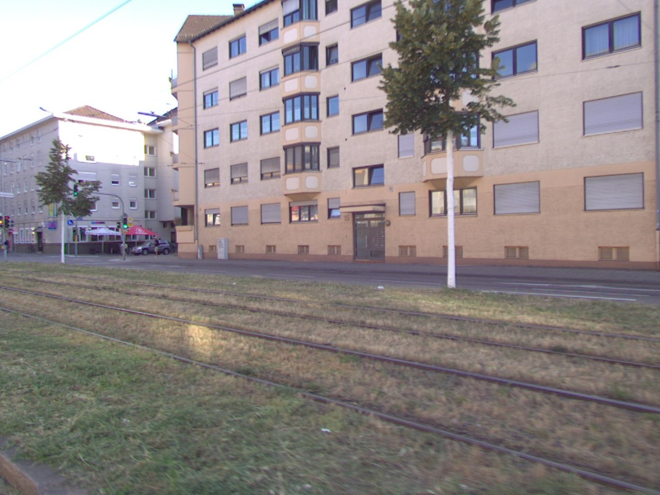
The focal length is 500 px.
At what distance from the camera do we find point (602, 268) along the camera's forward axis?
59.9 ft

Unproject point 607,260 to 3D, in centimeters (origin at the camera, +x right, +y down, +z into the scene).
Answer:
(1013, 45, 1828)

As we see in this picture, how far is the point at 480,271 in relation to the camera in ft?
70.8

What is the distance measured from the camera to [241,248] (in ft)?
110

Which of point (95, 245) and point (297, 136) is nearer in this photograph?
point (297, 136)

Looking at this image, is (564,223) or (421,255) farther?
(421,255)

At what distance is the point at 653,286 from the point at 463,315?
9.25m

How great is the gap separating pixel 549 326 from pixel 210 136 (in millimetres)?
31436

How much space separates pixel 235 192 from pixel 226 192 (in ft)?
3.40

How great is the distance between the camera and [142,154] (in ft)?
205

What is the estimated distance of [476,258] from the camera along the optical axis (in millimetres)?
21725

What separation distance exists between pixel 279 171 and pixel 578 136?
56.7 feet

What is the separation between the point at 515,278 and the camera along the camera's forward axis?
1876cm

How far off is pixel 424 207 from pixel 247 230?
13.6 meters

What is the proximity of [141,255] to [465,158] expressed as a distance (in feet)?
138

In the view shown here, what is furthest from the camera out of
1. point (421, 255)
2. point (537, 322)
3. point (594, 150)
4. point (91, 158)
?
point (91, 158)

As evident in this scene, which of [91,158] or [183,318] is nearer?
[183,318]

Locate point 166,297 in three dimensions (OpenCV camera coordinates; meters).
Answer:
(-4.54, 1.34, 14.17)

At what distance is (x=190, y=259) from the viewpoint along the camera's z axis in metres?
37.9

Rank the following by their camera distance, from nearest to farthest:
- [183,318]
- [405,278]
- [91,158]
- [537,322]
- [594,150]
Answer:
[537,322], [183,318], [594,150], [405,278], [91,158]

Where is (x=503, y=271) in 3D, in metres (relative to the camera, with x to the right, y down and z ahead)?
(7.19, 0.98, 20.85)

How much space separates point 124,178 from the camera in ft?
200

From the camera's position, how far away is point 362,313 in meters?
10.2
